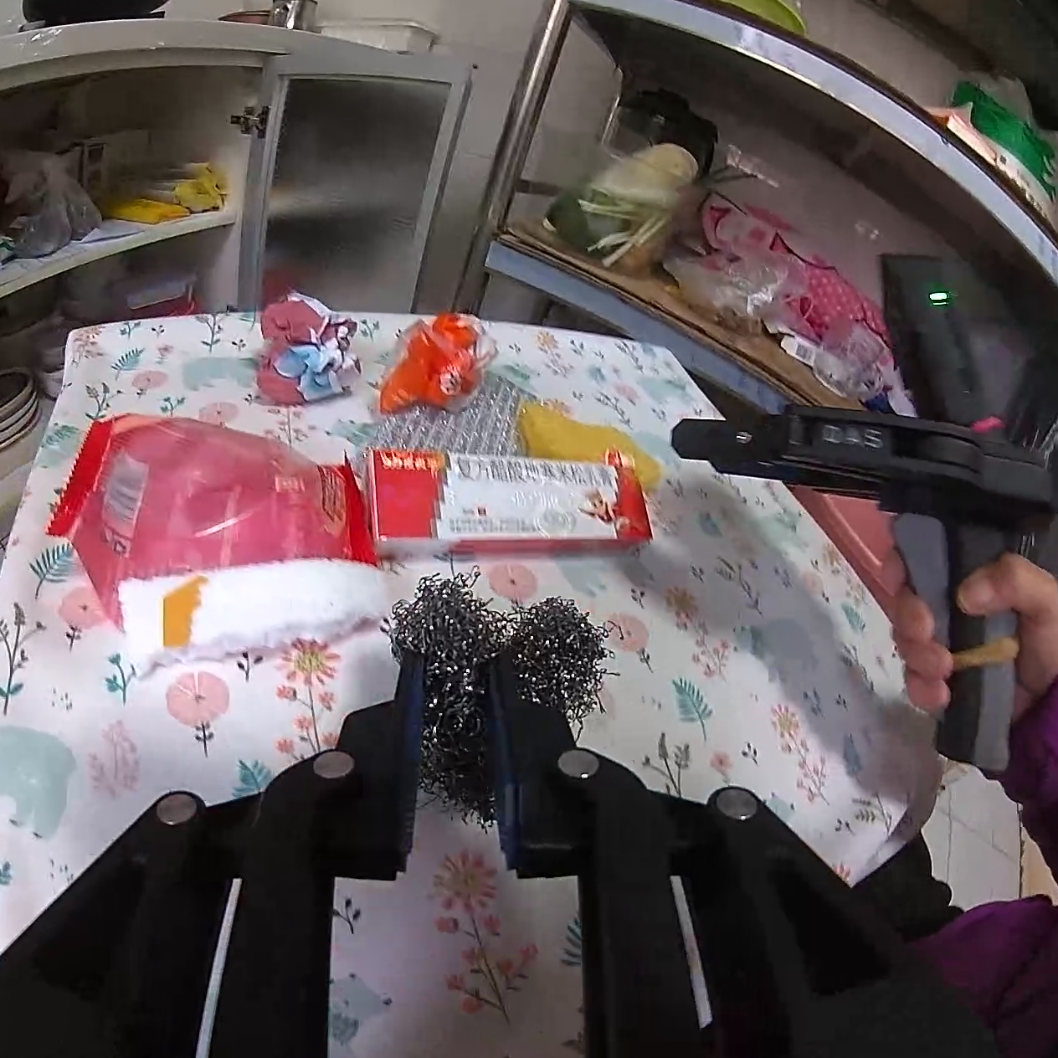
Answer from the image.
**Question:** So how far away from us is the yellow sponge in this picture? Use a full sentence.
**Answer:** The z-distance from the camera to the yellow sponge is 11 inches.

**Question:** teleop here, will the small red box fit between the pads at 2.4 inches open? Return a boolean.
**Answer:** true

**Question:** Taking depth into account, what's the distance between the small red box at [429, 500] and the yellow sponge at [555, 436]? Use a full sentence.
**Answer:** The segment joining the small red box at [429, 500] and the yellow sponge at [555, 436] has a length of 4 inches.

